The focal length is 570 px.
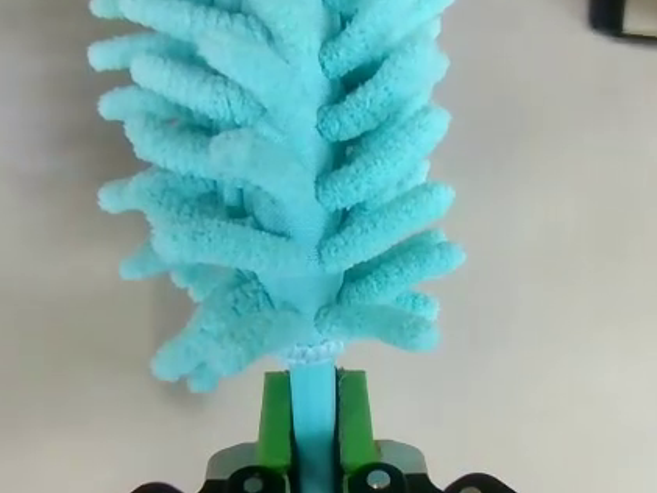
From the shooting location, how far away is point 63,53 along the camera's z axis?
153mm

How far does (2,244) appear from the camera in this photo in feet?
0.53

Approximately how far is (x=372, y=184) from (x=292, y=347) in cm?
3.8

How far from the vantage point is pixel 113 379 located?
0.624ft

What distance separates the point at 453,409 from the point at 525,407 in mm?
57

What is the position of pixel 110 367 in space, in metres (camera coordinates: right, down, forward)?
(-0.078, 0.043, 0.189)

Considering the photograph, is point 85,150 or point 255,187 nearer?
point 255,187

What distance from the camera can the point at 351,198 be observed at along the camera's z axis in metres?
0.11

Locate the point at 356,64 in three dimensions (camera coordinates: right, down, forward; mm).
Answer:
(5, -35, 104)

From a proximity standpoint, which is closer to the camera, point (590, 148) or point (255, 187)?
point (255, 187)

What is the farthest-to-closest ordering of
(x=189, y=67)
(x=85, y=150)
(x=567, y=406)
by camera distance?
(x=567, y=406) > (x=85, y=150) > (x=189, y=67)

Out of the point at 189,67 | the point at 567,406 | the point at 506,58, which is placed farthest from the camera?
the point at 567,406

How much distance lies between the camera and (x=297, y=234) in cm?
11.0

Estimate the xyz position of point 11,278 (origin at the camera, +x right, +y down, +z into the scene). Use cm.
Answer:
(-10.3, 1.0, 16.5)

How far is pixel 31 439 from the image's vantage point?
18.3cm

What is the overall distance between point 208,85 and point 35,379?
13.6 centimetres

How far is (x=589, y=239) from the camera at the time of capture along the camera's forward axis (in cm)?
28.0

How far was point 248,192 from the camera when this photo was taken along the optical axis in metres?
0.11

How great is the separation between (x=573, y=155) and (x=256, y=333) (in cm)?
20.5

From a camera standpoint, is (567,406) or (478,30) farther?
(567,406)

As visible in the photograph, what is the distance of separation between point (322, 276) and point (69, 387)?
0.12m

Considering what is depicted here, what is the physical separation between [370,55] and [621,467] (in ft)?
1.41

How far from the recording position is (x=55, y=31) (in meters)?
0.15
